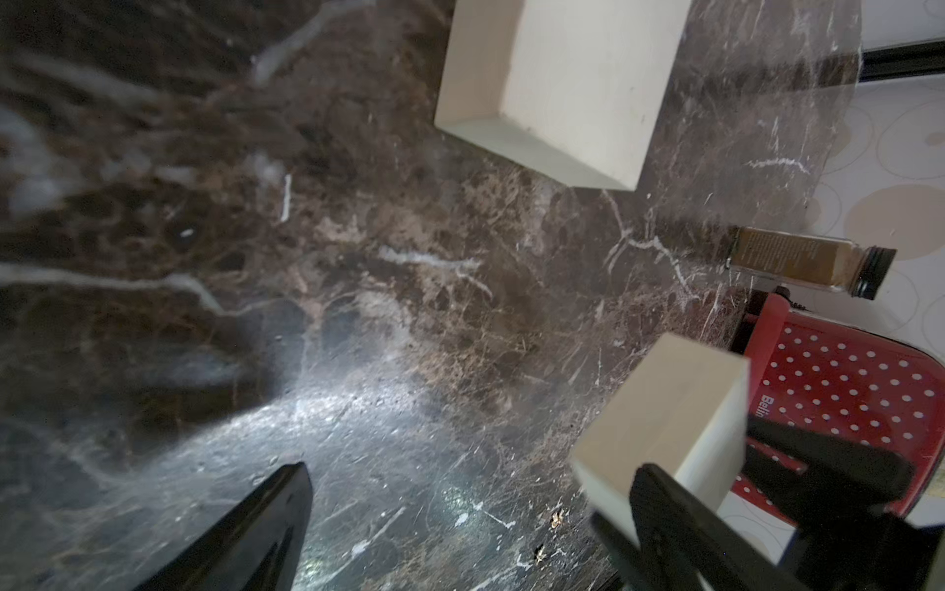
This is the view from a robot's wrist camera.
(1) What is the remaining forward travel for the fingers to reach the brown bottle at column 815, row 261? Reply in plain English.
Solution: Only counting the approach direction, the brown bottle at column 815, row 261 is forward of the fingertip plane by 21.5 cm.
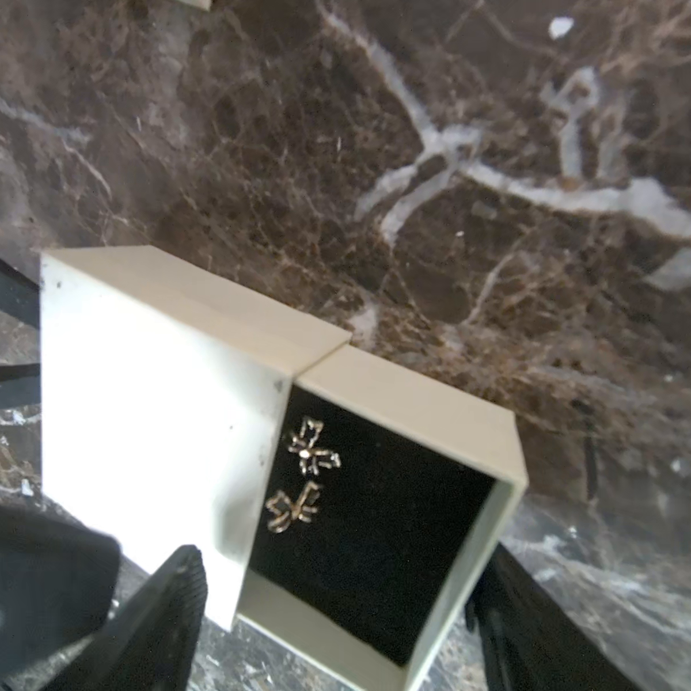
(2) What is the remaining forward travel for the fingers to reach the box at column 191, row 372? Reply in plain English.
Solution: Only counting the approach direction, the box at column 191, row 372 is forward of the fingertip plane by 1.6 cm.
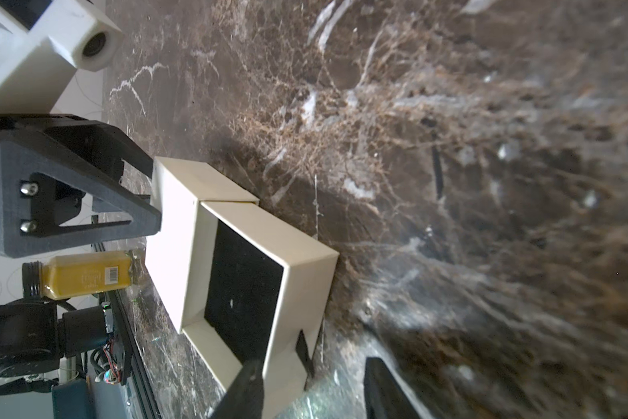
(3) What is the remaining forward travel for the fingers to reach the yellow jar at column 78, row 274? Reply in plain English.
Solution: Only counting the approach direction, the yellow jar at column 78, row 274 is forward of the fingertip plane by 20.8 cm.
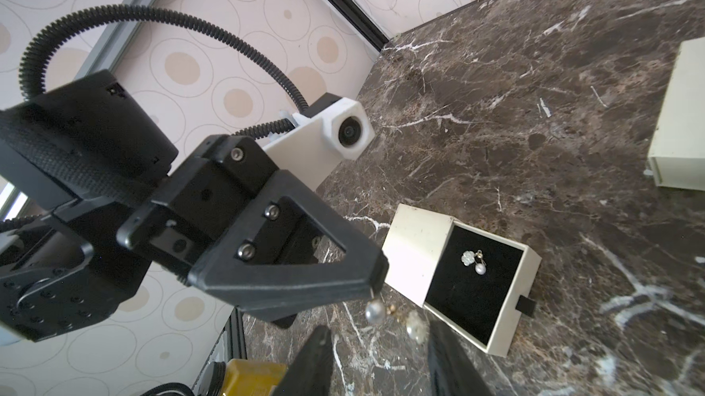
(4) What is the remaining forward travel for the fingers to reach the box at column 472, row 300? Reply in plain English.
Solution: Only counting the approach direction, the box at column 472, row 300 is forward of the fingertip plane by 8.9 cm.
